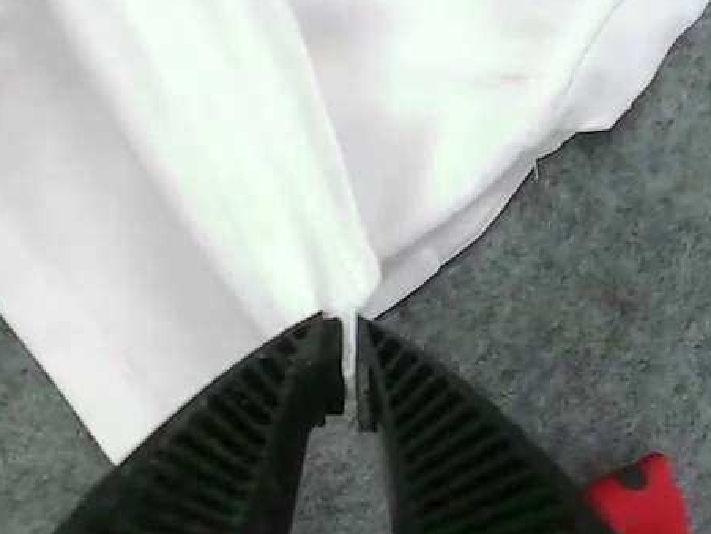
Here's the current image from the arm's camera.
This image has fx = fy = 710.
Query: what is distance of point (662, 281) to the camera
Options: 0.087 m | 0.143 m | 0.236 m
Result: 0.236 m
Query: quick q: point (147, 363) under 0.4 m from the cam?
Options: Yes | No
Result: Yes
